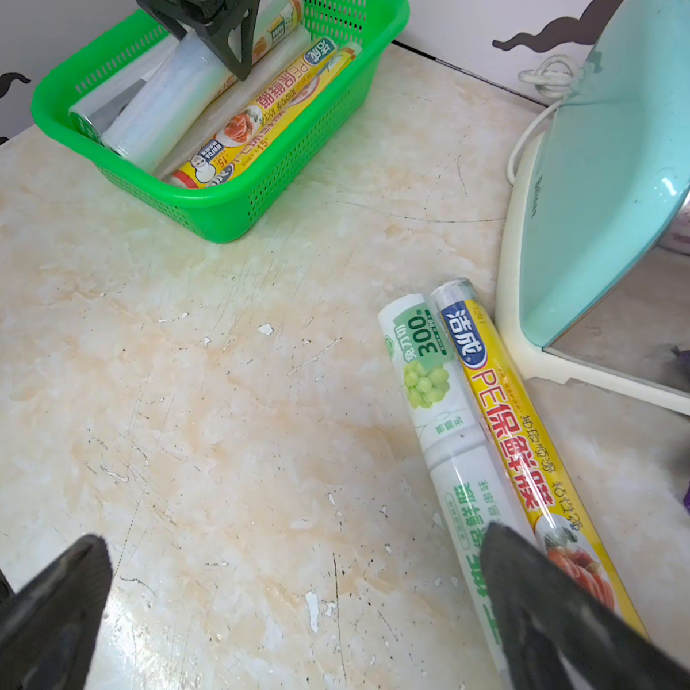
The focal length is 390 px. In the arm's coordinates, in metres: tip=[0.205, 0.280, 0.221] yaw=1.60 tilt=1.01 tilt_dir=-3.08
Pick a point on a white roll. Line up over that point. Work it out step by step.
White roll: pixel (436, 406)
Spot straight below the gripper: (310, 572)
Error right in the image ≈ 0.091 m
Error up in the image ≈ 0.095 m
Image right, in the arm's axes = (cos(yaw), sin(yaw)) = (cos(1.60), sin(1.60)) = (-0.029, 1.000)
Image up, in the arm's axes = (-sin(yaw), cos(yaw)) = (-1.000, -0.029)
Move = error right × image right + error up × image up = 0.091 × (-0.029, 1.000) + 0.095 × (-1.000, -0.029) = (-0.098, 0.088) m
Target = tip + move = (0.205, 0.280) + (-0.098, 0.088) = (0.107, 0.368) m
Distance to move = √((-0.098)² + 0.088²) = 0.132 m
Lined up already (within 0.02 m)? 0.132 ≥ 0.02, so no
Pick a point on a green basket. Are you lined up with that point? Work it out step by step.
Green basket: pixel (221, 209)
Spot straight below the gripper: (310, 572)
Error right in the image ≈ -0.075 m
Error up in the image ≈ 0.255 m
Image right, in the arm's axes = (cos(yaw), sin(yaw)) = (cos(1.60), sin(1.60)) = (-0.029, 1.000)
Image up, in the arm's axes = (-sin(yaw), cos(yaw)) = (-1.000, -0.029)
Move = error right × image right + error up × image up = -0.075 × (-0.029, 1.000) + 0.255 × (-1.000, -0.029) = (-0.253, -0.082) m
Target = tip + move = (0.205, 0.280) + (-0.253, -0.082) = (-0.048, 0.198) m
Distance to move = √((-0.253)² + (-0.082)²) = 0.266 m
Lined up (within 0.02 m)? 0.266 ≥ 0.02, so no
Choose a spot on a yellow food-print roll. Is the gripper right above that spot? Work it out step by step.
Yellow food-print roll: pixel (263, 112)
Spot straight below the gripper: (310, 572)
Error right in the image ≈ -0.047 m
Error up in the image ≈ 0.415 m
Image right, in the arm's axes = (cos(yaw), sin(yaw)) = (cos(1.60), sin(1.60)) = (-0.029, 1.000)
Image up, in the arm's axes = (-sin(yaw), cos(yaw)) = (-1.000, -0.029)
Move = error right × image right + error up × image up = -0.047 × (-0.029, 1.000) + 0.415 × (-1.000, -0.029) = (-0.414, -0.059) m
Target = tip + move = (0.205, 0.280) + (-0.414, -0.059) = (-0.209, 0.221) m
Distance to move = √((-0.414)² + (-0.059)²) = 0.418 m
Lined up (within 0.02 m)? 0.418 ≥ 0.02, so no
